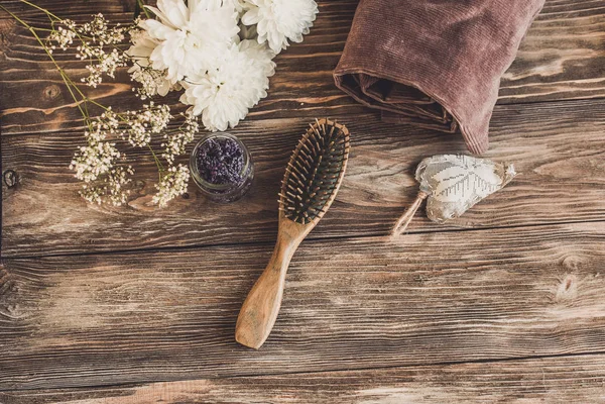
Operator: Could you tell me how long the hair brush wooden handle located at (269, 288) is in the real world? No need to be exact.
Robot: 121 mm.
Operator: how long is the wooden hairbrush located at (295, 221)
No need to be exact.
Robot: 220 mm.
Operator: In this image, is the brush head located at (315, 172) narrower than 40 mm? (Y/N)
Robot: N.
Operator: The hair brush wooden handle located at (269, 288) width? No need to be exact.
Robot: 27 mm.
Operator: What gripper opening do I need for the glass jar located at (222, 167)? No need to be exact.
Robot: 63 mm.
